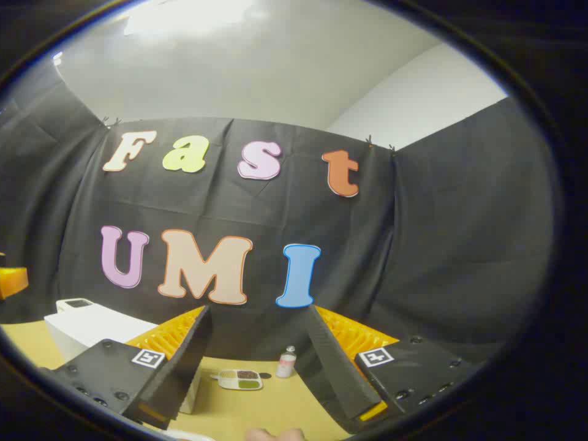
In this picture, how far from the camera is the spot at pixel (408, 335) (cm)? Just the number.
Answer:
58.2
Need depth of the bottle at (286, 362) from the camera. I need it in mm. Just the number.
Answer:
578
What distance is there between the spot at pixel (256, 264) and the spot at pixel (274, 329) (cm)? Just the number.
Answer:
35.5
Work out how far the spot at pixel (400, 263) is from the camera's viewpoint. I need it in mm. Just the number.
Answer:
786
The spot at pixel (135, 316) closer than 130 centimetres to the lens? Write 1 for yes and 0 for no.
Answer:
1
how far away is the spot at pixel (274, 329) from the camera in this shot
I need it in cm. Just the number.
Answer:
74.6
